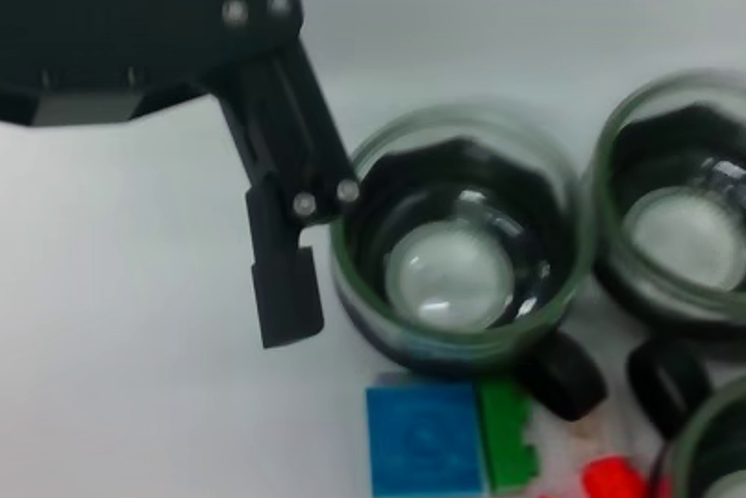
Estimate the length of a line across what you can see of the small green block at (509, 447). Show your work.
Physical size ~ 3.2 cm
Edges: (500, 377), (516, 491)
Size in pixels = sqrt((516 - 500)**2 + (491 - 377)**2) = 115 px
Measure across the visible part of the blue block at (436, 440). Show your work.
Physical size ~ 3.1 cm
Edges: (371, 445), (478, 438)
Size in pixels = sqrt((478 - 371)**2 + (445 - 438)**2) = 107 px
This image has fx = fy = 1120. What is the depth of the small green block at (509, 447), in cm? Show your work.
Distance from the camera = focal length * physical size / size in pixels = 1120 * 3.2 / 115 = 31.2 cm
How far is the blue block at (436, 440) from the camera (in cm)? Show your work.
Distance from the camera = focal length * physical size / size in pixels = 1120 * 3.1 / 107 = 32.4 cm
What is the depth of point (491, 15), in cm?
40.6
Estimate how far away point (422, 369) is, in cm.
32.7
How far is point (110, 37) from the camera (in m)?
0.192
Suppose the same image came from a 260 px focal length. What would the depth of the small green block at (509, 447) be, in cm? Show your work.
Distance from the camera = focal length * physical size / size in pixels = 260 * 3.2 / 115 = 7.2 cm
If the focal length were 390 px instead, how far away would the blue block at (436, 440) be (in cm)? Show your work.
Distance from the camera = focal length * physical size / size in pixels = 390 * 3.1 / 107 = 11.3 cm
